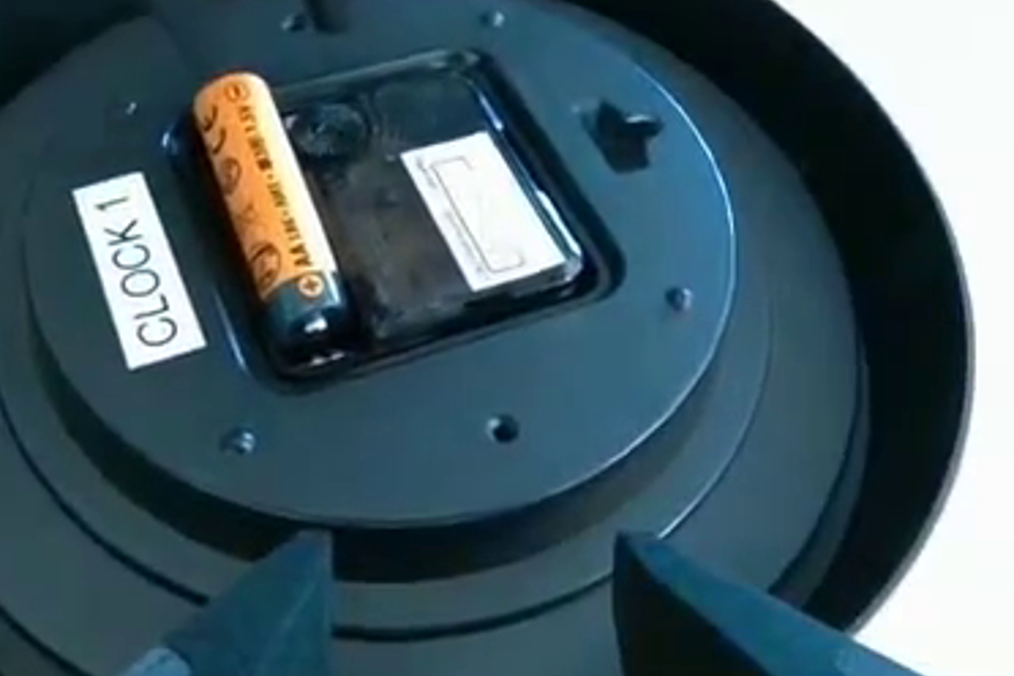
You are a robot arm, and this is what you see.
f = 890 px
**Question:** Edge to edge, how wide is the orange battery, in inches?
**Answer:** 0.6in

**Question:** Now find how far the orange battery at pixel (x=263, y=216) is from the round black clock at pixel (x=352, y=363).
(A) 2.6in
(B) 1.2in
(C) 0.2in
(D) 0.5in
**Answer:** (B)

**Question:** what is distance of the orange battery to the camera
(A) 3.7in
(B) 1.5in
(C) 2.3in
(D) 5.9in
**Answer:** (D)

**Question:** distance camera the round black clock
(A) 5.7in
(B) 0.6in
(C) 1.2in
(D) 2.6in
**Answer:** (A)

